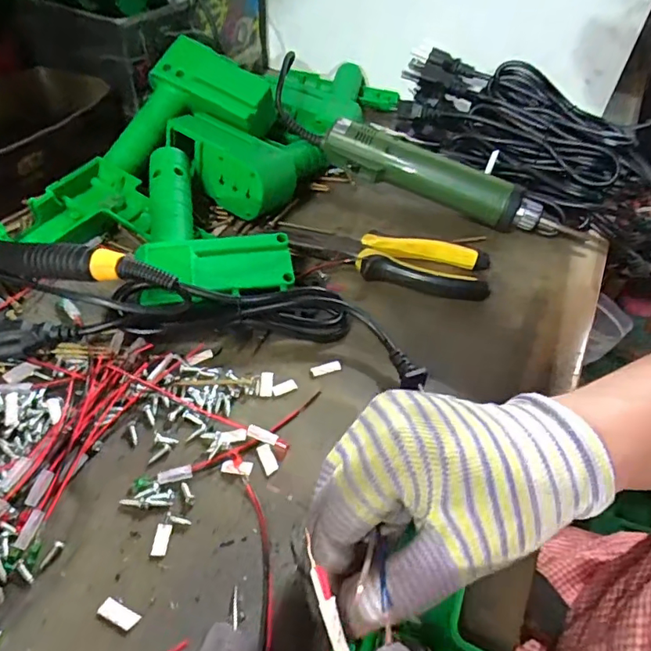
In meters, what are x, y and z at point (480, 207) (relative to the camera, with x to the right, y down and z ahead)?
(0.140, -0.107, 0.465)

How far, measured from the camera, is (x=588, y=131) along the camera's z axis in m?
0.512

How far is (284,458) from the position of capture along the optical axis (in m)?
0.299

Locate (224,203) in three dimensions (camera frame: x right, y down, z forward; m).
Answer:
(-0.087, -0.105, 0.438)

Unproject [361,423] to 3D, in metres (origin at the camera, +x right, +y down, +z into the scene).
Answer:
(0.016, 0.043, 0.224)

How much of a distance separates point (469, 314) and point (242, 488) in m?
0.214

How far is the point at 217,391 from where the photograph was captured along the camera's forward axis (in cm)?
32.6

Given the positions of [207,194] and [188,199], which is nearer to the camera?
[188,199]

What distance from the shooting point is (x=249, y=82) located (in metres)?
0.452

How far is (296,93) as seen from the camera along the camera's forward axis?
0.520m

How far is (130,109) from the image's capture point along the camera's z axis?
1.661 feet

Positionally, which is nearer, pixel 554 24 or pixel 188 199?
pixel 188 199

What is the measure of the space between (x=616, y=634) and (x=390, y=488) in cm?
13.9

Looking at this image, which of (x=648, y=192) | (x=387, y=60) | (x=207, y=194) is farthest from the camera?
(x=387, y=60)

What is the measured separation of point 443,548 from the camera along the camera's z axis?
20.1 cm

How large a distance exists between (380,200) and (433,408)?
1.036 feet

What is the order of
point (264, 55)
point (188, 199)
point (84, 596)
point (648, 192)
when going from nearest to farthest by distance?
1. point (84, 596)
2. point (188, 199)
3. point (648, 192)
4. point (264, 55)

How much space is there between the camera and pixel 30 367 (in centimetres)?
32.7

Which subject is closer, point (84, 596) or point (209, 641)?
point (209, 641)

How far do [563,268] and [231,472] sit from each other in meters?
0.322

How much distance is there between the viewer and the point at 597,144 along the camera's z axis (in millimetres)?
504

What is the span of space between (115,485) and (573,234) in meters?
0.418
